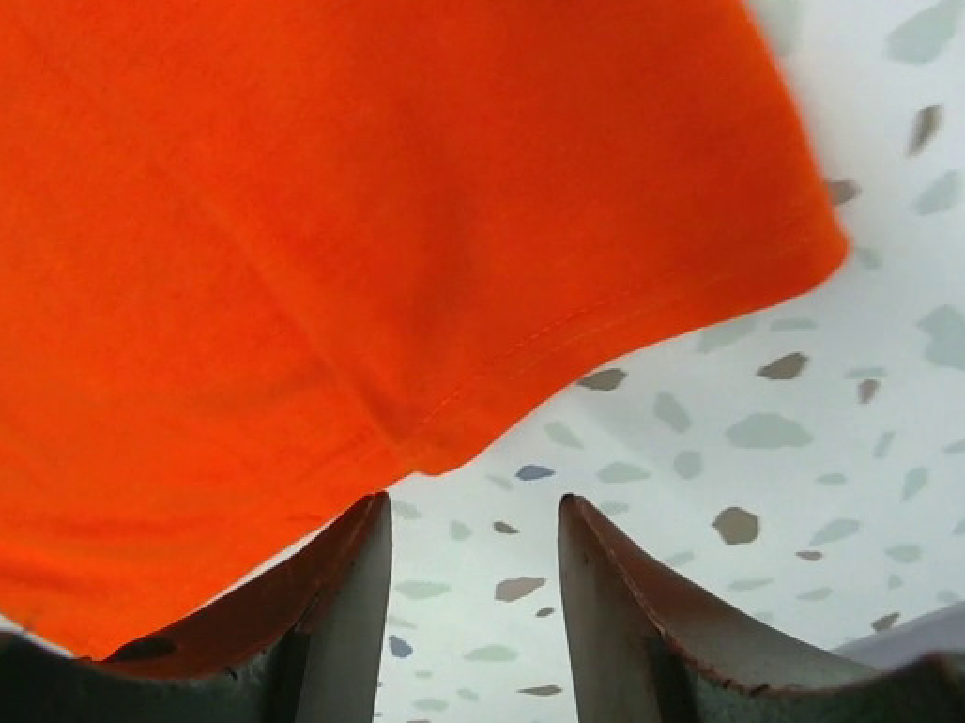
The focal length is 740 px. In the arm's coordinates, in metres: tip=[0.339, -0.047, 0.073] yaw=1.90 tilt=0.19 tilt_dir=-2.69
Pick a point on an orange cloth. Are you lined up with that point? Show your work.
Orange cloth: pixel (235, 239)
Where the gripper would land: (479, 337)
Gap right in the picture: about -0.061 m
Gap up in the picture: about 0.027 m
Picture right, in the arm's axes = (cos(yaw), sin(yaw)) = (cos(1.90), sin(1.90)) = (-0.323, 0.946)
Picture up, in the arm's axes = (-sin(yaw), cos(yaw)) = (-0.946, -0.323)
Move = gap right * picture right + gap up * picture up = -0.061 * (-0.323, 0.946) + 0.027 * (-0.946, -0.323) = (-0.006, -0.066) m
New position = tip + move = (0.339, -0.047) + (-0.006, -0.066) = (0.333, -0.113) m
Distance to move = sqrt((-0.006)^2 + (-0.066)^2) = 0.066 m
Lined up (within 0.02 m)? 0.066 >= 0.02, so no
